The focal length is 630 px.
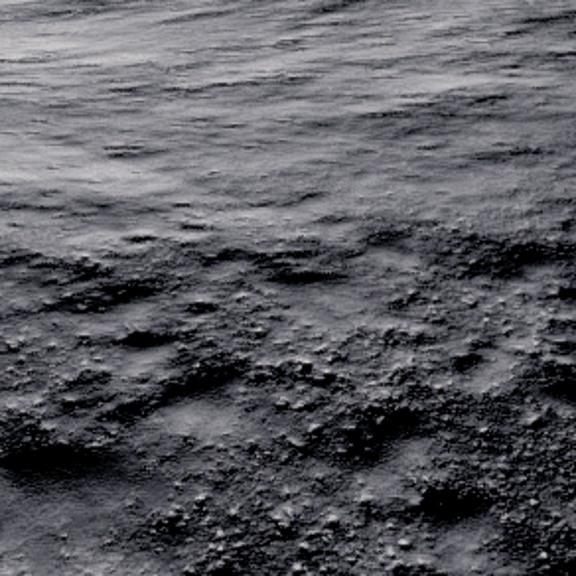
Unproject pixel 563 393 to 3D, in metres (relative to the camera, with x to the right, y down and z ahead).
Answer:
(3.12, 1.16, 7.09)

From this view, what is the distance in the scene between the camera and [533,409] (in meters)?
6.92

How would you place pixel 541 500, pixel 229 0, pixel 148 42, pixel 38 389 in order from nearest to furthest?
pixel 541 500, pixel 38 389, pixel 148 42, pixel 229 0

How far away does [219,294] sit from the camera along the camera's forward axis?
9010 mm

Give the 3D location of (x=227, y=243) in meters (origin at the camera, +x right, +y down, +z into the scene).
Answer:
(-0.93, -0.76, 10.18)

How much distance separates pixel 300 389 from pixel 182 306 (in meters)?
2.32

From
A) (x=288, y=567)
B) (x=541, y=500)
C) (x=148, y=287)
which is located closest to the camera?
(x=288, y=567)

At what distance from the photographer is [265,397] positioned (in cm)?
724

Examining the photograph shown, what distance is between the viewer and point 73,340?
323 inches

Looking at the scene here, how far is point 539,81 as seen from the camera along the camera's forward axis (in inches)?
658

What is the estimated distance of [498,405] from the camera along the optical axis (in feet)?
22.9

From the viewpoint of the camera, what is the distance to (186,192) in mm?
12008

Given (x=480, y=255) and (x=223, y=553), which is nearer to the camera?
(x=223, y=553)

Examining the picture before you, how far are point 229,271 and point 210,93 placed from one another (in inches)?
399

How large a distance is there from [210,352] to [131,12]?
1327 inches

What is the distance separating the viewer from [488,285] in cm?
898

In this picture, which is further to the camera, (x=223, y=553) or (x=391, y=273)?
(x=391, y=273)

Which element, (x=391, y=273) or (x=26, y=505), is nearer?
(x=26, y=505)

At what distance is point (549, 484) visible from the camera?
20.3ft

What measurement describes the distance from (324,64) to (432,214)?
11561 mm

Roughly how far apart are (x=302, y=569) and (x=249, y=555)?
0.48m

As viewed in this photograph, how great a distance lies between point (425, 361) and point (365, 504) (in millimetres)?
2089

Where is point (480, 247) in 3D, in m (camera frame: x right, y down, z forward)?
(3.07, -0.67, 9.81)
